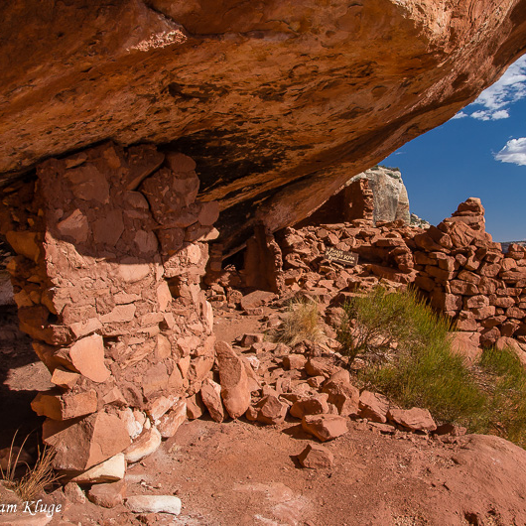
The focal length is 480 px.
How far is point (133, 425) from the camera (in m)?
2.979
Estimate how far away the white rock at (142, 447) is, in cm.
301.4
